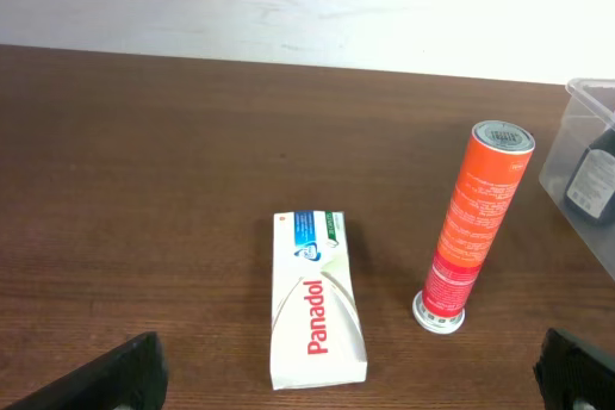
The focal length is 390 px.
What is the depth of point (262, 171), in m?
0.36
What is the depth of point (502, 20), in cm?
52.7
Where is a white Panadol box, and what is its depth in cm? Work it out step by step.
Position in the image: (316, 335)
Endpoints: (272, 301), (353, 297)
Apparent size = √((353 − 272)² + (301 − 297)²) = 81 px
Physical size ≈ 4.7 cm
Distance from the camera = focal length × physical size / apparent size = 390 × 4.7 / 81 = 22.6 cm
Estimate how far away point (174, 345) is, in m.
0.23
